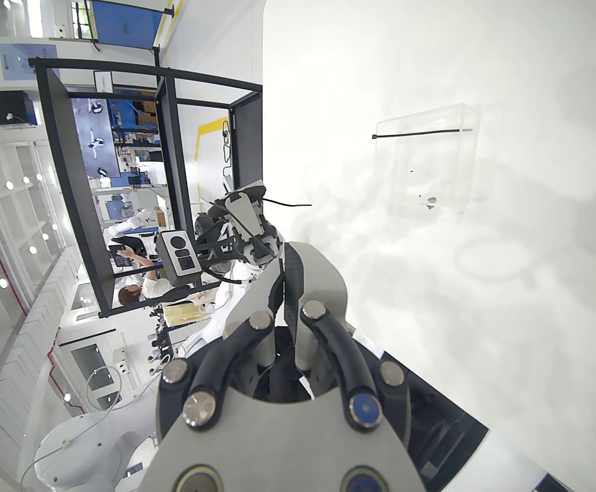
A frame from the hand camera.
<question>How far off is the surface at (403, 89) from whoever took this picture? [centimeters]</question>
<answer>25.6 centimetres</answer>
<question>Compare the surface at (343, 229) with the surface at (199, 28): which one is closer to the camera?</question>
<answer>the surface at (343, 229)</answer>
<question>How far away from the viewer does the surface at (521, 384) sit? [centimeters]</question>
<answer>21.0 centimetres</answer>
